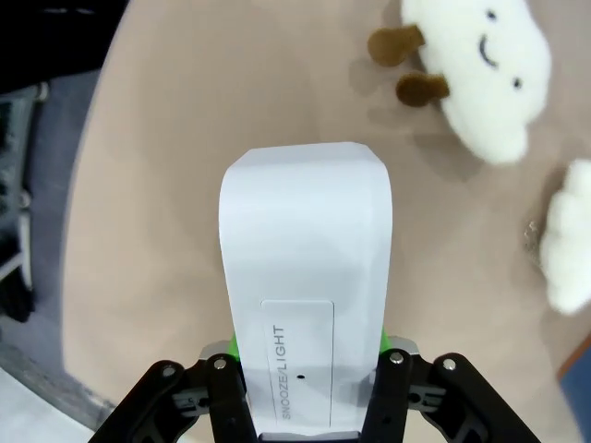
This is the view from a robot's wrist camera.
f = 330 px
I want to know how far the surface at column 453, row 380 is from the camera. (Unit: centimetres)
About 8.7 centimetres.
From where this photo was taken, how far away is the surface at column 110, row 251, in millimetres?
About 206 millimetres.
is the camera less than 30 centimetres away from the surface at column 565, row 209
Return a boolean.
True
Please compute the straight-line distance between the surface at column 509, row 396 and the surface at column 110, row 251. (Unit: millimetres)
About 368 millimetres.
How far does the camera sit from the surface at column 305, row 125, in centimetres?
About 16.9 centimetres.
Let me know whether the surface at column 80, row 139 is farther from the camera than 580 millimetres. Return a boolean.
True
